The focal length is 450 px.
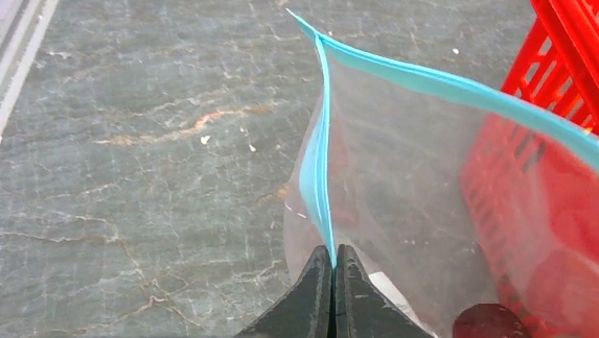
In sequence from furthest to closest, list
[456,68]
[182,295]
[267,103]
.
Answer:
[456,68]
[267,103]
[182,295]

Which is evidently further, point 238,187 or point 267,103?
point 267,103

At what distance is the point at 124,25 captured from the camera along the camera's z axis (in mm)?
527

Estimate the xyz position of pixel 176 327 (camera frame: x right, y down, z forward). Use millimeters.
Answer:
(-101, 131, 373)

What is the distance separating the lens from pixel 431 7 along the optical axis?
1.936 feet

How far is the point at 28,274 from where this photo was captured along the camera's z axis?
15.18 inches

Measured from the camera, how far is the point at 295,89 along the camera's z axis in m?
0.51

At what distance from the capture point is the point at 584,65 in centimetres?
23.9

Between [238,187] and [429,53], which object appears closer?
[238,187]

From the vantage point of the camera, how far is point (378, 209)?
0.43 meters

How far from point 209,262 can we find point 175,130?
0.468ft

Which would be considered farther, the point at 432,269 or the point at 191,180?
the point at 191,180

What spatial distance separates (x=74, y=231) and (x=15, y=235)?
47mm

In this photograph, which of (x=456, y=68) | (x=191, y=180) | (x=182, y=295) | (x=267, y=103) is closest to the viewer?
(x=182, y=295)

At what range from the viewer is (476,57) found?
21.82 inches

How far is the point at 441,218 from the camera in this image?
1.394 feet

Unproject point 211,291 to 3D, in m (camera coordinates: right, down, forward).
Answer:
(-0.075, 0.106, 0.389)

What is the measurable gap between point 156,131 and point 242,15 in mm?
185

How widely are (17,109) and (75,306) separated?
21.1 centimetres

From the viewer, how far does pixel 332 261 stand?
0.424ft

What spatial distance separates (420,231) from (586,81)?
0.21 metres

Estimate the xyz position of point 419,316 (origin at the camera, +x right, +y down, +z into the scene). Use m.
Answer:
(0.105, 0.130, 0.380)

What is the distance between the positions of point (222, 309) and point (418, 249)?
0.18m
